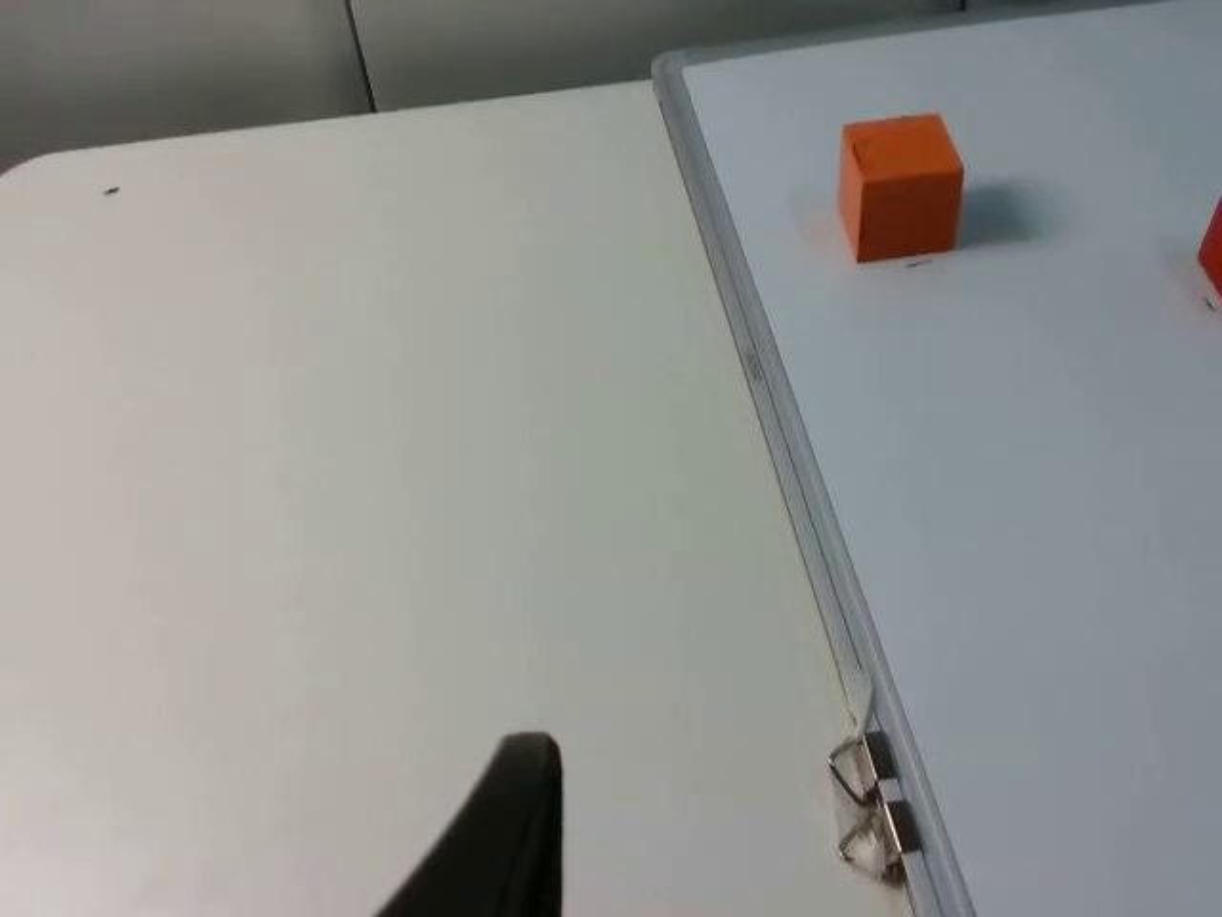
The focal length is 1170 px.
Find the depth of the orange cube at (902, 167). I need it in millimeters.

568 mm

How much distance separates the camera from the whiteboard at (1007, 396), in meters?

0.535 m

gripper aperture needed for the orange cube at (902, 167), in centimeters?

6.2 cm

